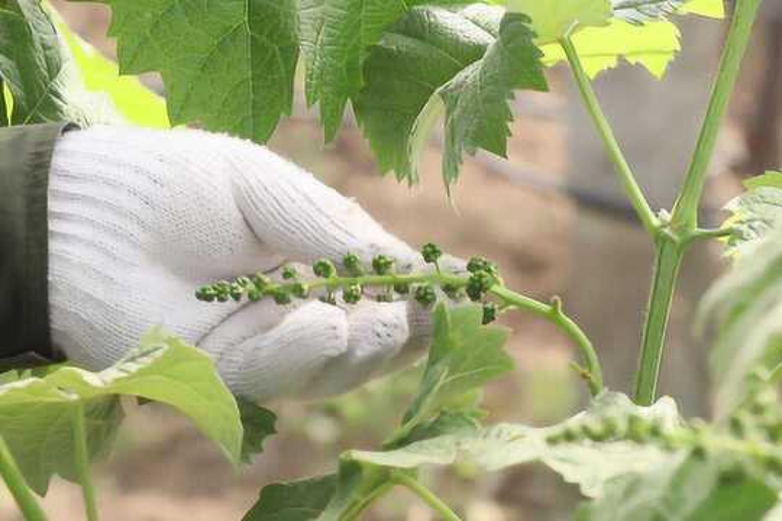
> what is distance of the green stem located at (x=610, y=141) to the camera
Depth: 88.4 centimeters.
> Give me the depth of the inflorescence stem located at (x=409, y=285).
Roughly 85.6 centimeters.
> The white knitted glove: less than 69 centimeters from camera?
no
> State how much farther from the camera the spot at (x=341, y=90) is than the green leaf located at (x=537, y=445).
by 22.2 centimeters
> Can you tell how far the spot at (x=436, y=41) is from the camera?
Approximately 90.4 centimeters.
> Report the depth value at the spot at (x=36, y=230).
It's 95.3 centimeters away.
